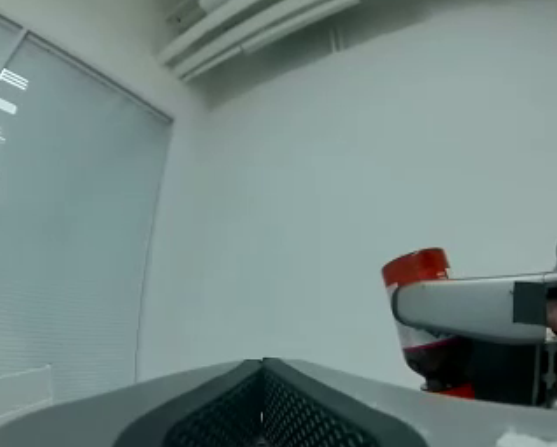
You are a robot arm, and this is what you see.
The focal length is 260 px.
1. Has the point at column 466, row 165 got more than 74 cm of space between it and the camera? (Y/N)
Y
2. Distance of the point at column 274, row 7 from the lens, in cm? Round it. Number only.
140
3. distance the point at column 274, row 7 and the point at column 466, row 165
I need it in cm. Round it. Number only.
144
4. Is the gap between the camera and the point at column 359, row 225 smaller than 85 cm? (Y/N)
N
